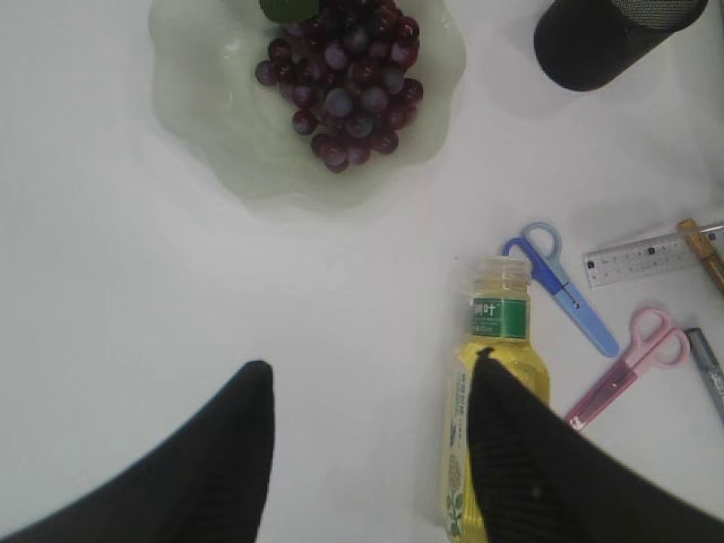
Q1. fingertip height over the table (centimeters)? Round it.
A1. about 31 centimeters

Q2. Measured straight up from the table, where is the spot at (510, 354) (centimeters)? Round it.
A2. about 6 centimeters

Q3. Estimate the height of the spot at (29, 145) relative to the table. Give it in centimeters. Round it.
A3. about 0 centimeters

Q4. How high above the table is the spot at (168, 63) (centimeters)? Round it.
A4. about 5 centimeters

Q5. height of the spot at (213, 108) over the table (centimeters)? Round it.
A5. about 3 centimeters

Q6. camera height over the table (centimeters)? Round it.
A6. about 43 centimeters

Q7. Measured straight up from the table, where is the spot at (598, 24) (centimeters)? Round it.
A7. about 8 centimeters

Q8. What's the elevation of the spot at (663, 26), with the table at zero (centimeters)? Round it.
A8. about 10 centimeters

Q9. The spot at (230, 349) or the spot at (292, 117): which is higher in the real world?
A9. the spot at (292, 117)

